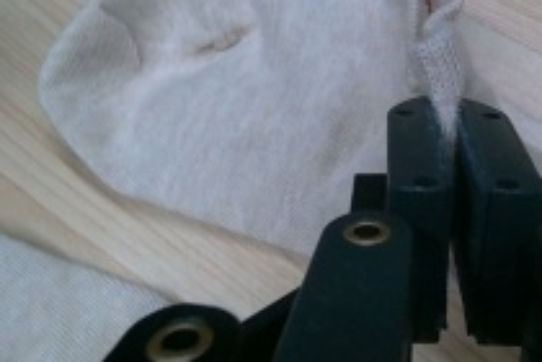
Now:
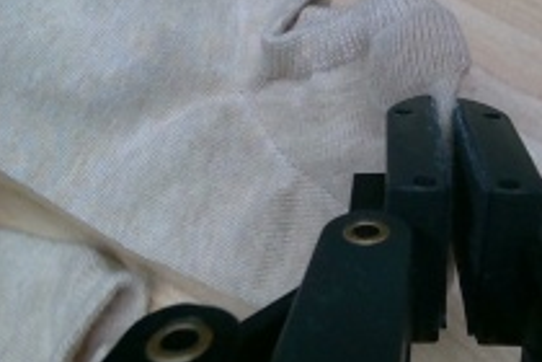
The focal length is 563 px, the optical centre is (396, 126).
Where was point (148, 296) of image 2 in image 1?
hidden
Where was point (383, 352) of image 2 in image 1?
on the gripper
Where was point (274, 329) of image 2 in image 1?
on the gripper
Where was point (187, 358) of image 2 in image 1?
on the gripper
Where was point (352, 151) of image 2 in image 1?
hidden
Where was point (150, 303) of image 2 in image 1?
out of view
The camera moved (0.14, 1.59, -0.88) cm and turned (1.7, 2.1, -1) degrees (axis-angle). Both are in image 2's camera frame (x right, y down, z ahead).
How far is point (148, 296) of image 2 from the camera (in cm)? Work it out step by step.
In image 1: hidden, so can't triangulate
Estimated depth ~ 12.1 cm
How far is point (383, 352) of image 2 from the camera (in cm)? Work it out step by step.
In image 1: it moves with the camera, so can't triangulate
Estimated depth ~ 5.2 cm
